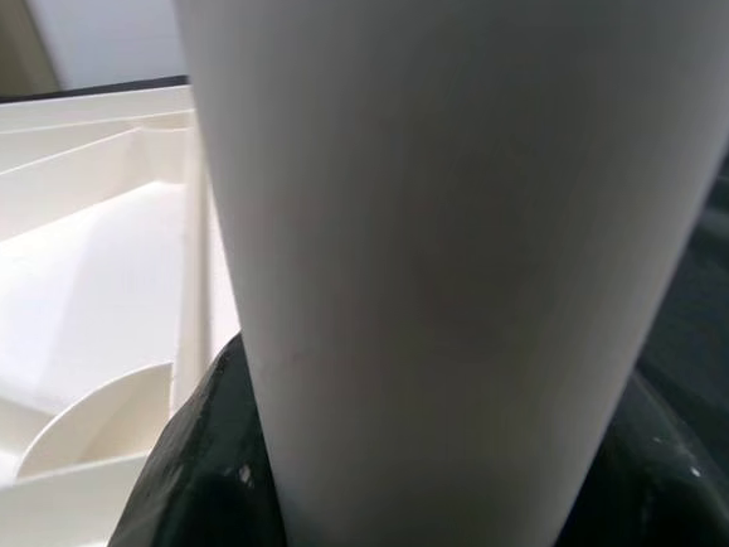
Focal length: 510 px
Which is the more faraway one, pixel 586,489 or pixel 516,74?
pixel 586,489
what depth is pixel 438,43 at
about 3.8 cm
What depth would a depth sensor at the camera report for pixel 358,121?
about 4.2 cm
